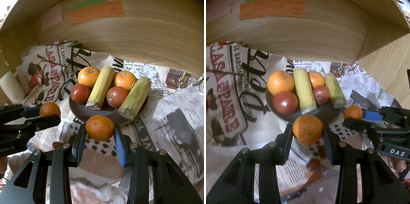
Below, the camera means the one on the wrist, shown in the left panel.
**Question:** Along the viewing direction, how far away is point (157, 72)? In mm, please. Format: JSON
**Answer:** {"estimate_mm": 286}

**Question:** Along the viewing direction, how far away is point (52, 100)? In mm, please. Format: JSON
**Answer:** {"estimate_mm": 274}

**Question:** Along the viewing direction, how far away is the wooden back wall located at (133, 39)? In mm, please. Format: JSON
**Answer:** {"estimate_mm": 256}

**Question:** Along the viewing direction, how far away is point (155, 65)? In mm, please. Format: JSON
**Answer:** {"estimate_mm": 283}

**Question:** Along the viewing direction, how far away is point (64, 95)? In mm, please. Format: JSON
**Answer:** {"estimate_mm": 280}

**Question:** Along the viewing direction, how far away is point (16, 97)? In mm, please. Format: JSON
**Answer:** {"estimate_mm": 291}

